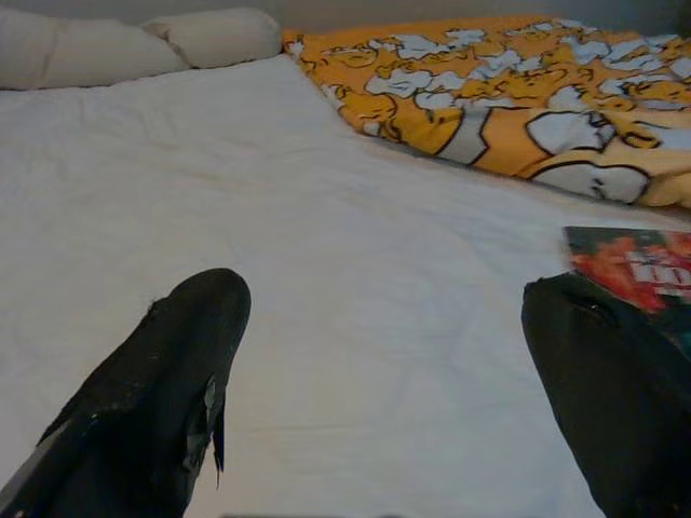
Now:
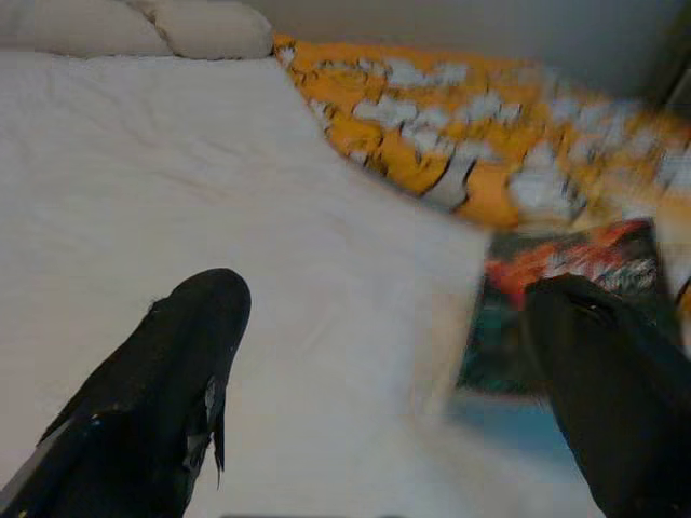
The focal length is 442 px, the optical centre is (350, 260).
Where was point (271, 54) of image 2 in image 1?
[282, 51]
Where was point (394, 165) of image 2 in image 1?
[407, 126]
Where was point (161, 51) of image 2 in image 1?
[177, 66]
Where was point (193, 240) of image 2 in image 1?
[215, 225]
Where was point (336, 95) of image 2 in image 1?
[347, 77]
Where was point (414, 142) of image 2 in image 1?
[428, 106]
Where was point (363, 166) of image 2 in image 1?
[377, 135]
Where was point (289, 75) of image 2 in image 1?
[300, 66]
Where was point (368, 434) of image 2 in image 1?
[396, 382]
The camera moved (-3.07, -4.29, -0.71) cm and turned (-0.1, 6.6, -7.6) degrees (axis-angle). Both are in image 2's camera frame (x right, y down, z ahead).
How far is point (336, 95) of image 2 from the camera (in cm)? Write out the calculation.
In image 1: (347, 77)
Lens distortion: small
Corrected for the turn = (347, 77) rotated by (0.1, -6.6, 7.6) degrees = (320, 73)
Disparity in y = 73 − 95 = -22 px
Pixels from centre = 73 − 260 = -187 px
Depth = (focal length × move down − pixels from centre × move ahead) ÷ disparity = (442 × (-4.29) − (-187) × (-0.71)) ÷ (-22) = (-1896.18 − 132.77) ÷ (-22) = -2028.95 ÷ (-22) = 92.2 cm
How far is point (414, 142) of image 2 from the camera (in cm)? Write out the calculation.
In image 1: (428, 106)
Lens distortion: small
Corrected for the turn = (428, 106) rotated by (0.1, -6.6, 7.6) degrees = (396, 116)
Disparity in y = 116 − 142 = -26 px
Pixels from centre = 116 − 260 = -144 px
Depth = (focal length × move down − pixels from centre × move ahead) ÷ disparity = (442 × (-4.29) − (-144) × (-0.71)) ÷ (-26) = (-1896.18 − 102.24) ÷ (-26) = -1998.42 ÷ (-26) = 76.9 cm
